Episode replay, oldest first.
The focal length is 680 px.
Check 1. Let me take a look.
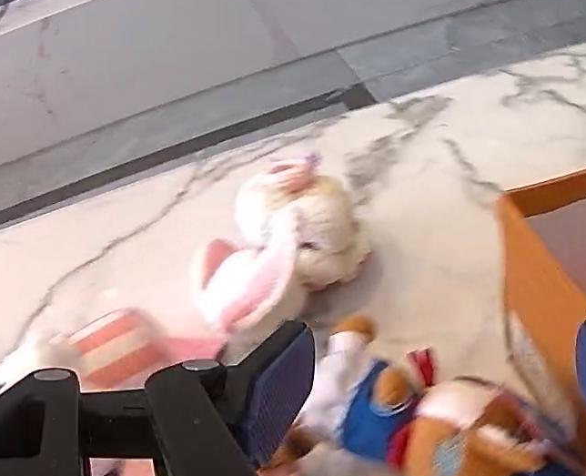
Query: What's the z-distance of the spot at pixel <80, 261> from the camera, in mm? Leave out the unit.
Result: 510
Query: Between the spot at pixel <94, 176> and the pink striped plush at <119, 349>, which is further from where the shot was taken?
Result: spot at pixel <94, 176>
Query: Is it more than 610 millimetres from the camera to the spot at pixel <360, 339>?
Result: No.
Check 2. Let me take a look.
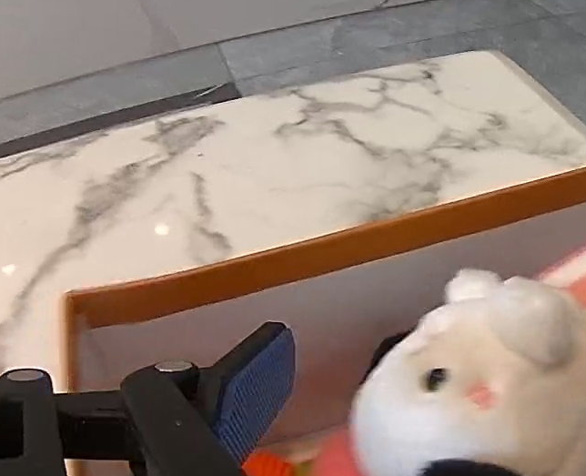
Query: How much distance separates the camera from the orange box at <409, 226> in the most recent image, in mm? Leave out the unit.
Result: 220
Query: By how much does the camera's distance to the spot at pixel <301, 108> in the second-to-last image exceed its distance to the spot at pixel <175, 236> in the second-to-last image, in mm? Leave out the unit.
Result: 915
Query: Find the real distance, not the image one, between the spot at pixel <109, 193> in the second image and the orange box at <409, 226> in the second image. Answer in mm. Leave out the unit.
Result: 274
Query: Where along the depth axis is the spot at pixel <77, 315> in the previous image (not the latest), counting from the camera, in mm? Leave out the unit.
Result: 464
